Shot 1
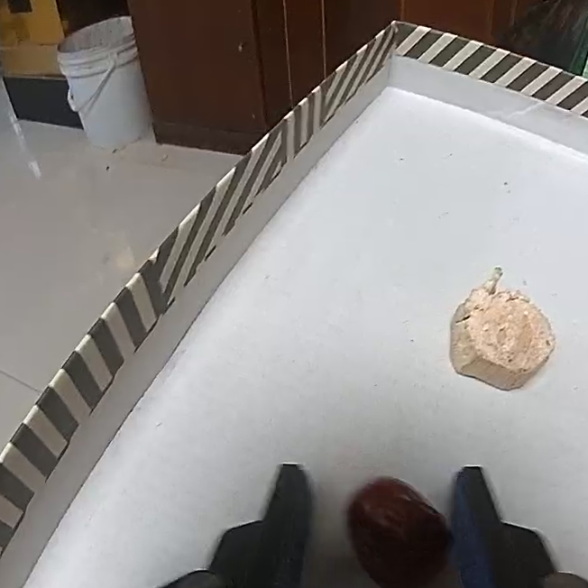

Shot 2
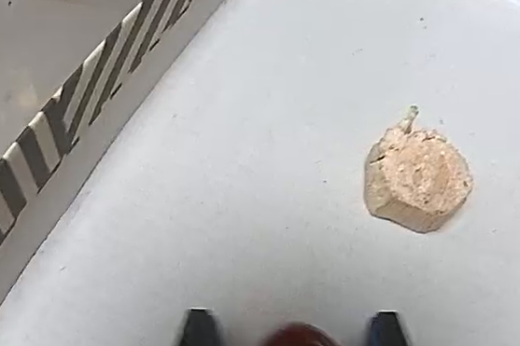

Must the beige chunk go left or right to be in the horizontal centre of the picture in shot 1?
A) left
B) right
A)
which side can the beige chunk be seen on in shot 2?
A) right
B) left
A)
